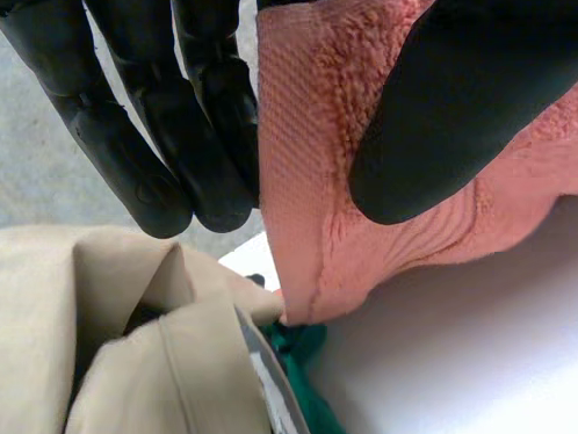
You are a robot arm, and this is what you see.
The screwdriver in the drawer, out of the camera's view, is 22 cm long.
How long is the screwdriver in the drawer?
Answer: The screwdriver in the drawer is 22 cm long.
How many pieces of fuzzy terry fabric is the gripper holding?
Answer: It is holding one piece of terry fabric.
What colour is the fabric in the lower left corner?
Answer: Beige
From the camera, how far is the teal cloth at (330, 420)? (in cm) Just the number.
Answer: 25.7
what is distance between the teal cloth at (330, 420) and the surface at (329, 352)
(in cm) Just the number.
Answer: 7.4
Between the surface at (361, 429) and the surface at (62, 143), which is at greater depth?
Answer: surface at (62, 143)
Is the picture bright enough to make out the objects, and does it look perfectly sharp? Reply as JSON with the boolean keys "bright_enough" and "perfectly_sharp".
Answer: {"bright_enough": true, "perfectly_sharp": false}
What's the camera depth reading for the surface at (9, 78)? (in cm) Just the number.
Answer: 51.1
